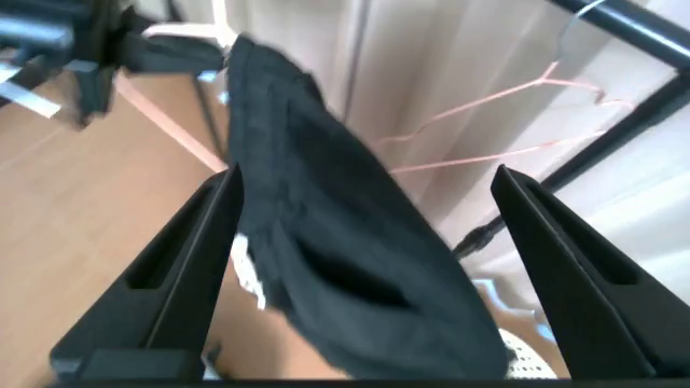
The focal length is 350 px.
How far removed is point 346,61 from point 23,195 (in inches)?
51.67

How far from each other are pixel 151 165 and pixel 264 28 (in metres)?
0.815

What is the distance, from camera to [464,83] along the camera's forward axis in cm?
70.3

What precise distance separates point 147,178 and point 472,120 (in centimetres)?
122.6

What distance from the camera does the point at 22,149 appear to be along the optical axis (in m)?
1.359

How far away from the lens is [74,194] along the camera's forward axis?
4.291 ft

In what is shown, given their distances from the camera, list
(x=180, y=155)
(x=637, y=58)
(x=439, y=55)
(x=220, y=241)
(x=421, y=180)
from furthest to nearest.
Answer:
(x=180, y=155) → (x=421, y=180) → (x=439, y=55) → (x=637, y=58) → (x=220, y=241)

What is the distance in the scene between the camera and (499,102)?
2.230ft

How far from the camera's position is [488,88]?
67.5 cm

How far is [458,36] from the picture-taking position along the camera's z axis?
635 mm

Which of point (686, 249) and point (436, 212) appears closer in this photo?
point (686, 249)

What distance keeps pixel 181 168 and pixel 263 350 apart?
0.778 meters

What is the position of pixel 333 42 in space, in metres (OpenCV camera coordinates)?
(-0.018, -0.358, 0.820)

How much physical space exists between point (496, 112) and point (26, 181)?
1.628m

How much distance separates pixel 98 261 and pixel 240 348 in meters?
0.590

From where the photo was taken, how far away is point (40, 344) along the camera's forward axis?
3.578ft

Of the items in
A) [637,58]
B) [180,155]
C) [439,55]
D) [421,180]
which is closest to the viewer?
[637,58]

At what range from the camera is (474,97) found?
0.710m

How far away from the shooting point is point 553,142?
0.654m

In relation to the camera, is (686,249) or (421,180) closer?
(686,249)

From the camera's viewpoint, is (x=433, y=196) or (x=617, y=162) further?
(x=433, y=196)

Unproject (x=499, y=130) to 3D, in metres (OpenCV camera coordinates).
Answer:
(0.332, -0.133, 0.726)

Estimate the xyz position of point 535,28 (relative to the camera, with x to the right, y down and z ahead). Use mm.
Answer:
(306, -261, 541)
